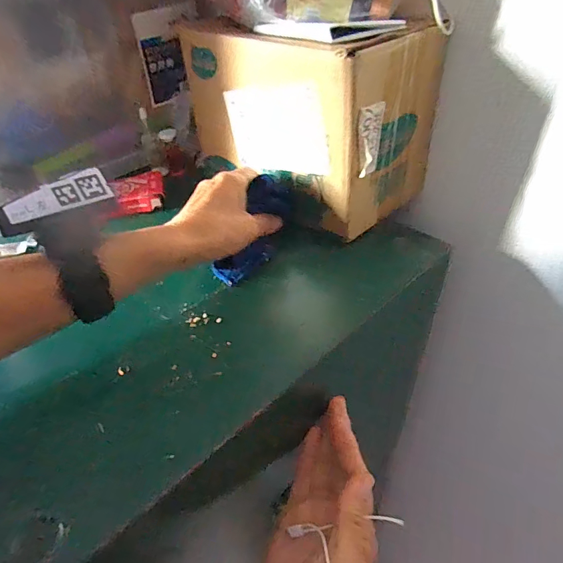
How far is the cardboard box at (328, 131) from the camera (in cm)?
41.1
